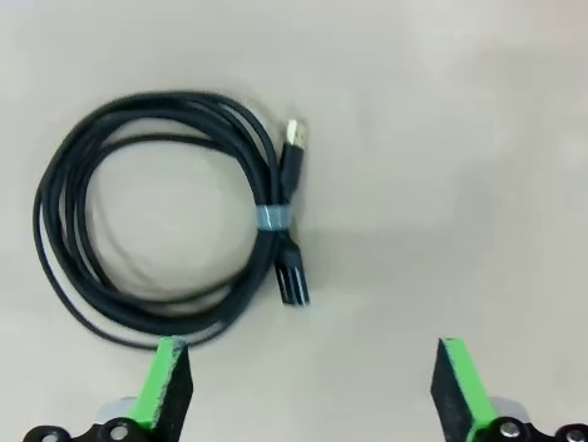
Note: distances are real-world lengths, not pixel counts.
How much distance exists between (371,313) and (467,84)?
135 mm

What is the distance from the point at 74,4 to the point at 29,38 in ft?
0.114

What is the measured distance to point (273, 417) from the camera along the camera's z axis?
0.837ft

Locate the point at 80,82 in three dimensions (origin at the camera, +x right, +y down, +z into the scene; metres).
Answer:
(-0.119, -0.078, 0.226)

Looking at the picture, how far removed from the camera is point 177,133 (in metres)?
0.229

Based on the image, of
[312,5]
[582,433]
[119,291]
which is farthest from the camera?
[119,291]

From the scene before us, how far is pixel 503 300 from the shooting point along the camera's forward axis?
0.241 metres

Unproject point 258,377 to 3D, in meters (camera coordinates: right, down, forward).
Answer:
(-0.020, 0.090, 0.251)

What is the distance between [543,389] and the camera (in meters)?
0.250

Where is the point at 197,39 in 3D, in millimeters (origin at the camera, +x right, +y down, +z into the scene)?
(-50, -95, 221)

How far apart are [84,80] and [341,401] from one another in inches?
9.30

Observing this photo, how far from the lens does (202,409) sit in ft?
0.838

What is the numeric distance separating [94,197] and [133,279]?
0.167 ft

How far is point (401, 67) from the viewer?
0.222 meters

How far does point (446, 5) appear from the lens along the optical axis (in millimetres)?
215

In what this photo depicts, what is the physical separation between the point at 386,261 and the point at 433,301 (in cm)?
3.6

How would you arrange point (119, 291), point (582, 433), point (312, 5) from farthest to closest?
point (119, 291) → point (312, 5) → point (582, 433)

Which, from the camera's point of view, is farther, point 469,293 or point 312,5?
point 469,293

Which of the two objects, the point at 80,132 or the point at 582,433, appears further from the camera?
the point at 80,132

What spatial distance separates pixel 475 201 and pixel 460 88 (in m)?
0.061

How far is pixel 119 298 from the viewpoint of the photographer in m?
0.237

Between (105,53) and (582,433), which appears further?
(105,53)

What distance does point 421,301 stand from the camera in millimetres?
242
